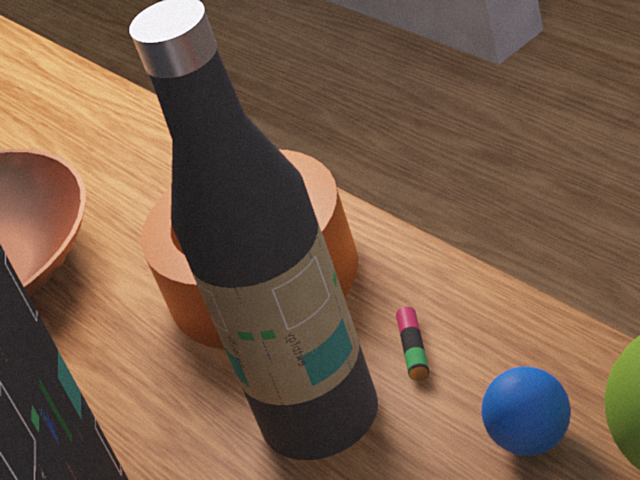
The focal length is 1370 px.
(1) Distance of the battery at (412,343) from the lens? Tell me briefly.
Solution: Roughly 68.0 cm from the viewpoint.
(2) Distance of the ball at (526,411) from the lens? Tell me briefly.
Solution: Roughly 59.6 cm from the viewpoint.
(3) Distance of the surface at (165,462) from the lens? Tell me briefly.
Solution: Roughly 67.7 cm from the viewpoint.
